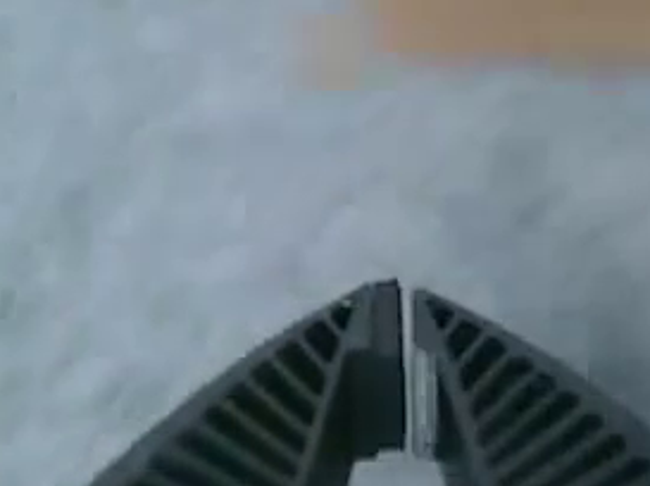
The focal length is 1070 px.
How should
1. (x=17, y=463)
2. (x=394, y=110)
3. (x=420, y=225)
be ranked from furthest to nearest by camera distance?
1. (x=394, y=110)
2. (x=420, y=225)
3. (x=17, y=463)

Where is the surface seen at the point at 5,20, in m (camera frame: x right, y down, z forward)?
(-0.101, -0.072, 0.356)

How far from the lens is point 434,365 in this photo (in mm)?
116

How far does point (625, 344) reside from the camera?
30.3cm

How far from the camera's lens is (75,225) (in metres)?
0.320

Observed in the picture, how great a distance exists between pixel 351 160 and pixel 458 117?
38mm

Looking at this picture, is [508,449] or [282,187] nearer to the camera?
[508,449]

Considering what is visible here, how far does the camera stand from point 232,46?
35.2 centimetres

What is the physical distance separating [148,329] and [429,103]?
111mm

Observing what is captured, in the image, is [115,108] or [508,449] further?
[115,108]

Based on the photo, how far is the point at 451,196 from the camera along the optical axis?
32.6 centimetres

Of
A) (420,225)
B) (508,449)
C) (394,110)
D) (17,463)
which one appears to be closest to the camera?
(508,449)

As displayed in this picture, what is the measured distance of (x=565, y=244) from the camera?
318mm

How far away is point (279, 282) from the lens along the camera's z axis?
31.2cm

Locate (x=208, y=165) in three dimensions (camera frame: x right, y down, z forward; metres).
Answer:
(-0.035, -0.023, 0.330)

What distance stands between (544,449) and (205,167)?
24.0 cm

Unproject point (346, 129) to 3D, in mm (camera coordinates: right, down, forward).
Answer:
(6, -35, 338)

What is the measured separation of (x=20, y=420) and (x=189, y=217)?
2.74 inches

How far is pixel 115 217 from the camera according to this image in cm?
32.1

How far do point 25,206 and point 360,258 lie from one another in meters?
0.097

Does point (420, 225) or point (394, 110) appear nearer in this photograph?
point (420, 225)

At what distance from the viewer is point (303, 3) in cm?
36.2
